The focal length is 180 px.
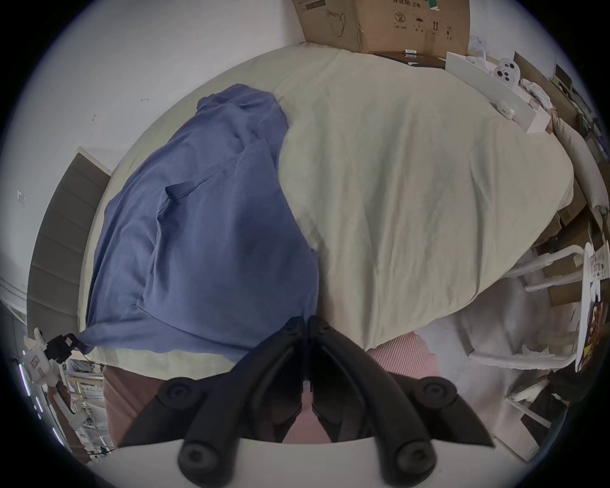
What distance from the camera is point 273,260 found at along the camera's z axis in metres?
0.148

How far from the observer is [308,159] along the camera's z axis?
178 millimetres

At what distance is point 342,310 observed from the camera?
4.83 inches

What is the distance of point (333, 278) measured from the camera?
0.429 ft

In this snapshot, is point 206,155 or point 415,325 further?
point 206,155

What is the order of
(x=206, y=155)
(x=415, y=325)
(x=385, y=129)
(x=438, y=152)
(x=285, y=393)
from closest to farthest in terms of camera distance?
1. (x=285, y=393)
2. (x=415, y=325)
3. (x=438, y=152)
4. (x=385, y=129)
5. (x=206, y=155)

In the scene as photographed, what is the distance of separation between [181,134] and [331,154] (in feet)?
1.039

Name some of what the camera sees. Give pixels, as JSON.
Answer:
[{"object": "shirt", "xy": [199, 231]}]

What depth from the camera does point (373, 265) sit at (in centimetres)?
12.7

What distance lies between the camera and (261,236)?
0.508ft

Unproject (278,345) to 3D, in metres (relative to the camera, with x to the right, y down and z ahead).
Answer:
(-0.012, 0.046, 0.074)

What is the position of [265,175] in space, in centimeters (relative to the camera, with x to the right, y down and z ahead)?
(-4.0, -7.0, 17.1)

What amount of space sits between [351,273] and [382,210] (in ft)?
0.189

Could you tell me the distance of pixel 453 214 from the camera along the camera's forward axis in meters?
0.122

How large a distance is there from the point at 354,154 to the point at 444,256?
12.9 cm

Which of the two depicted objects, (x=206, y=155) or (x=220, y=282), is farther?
(x=206, y=155)

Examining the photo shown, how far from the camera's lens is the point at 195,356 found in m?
0.139

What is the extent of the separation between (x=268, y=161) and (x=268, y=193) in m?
0.042
